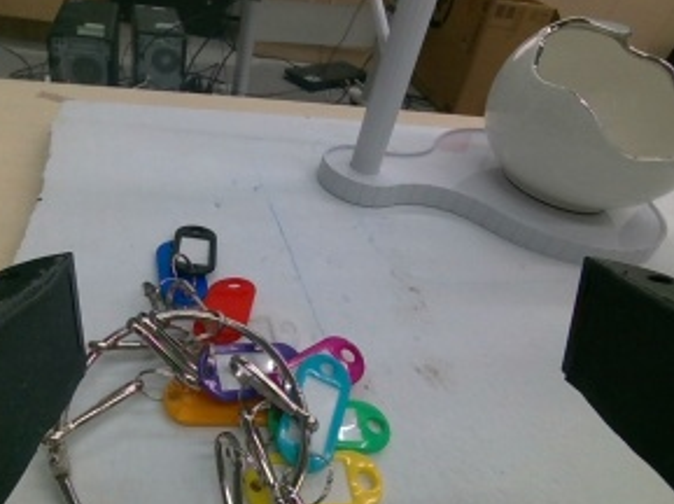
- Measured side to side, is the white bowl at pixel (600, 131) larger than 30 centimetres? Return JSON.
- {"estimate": false}
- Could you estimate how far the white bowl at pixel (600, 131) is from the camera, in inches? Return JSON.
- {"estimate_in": 11.4}
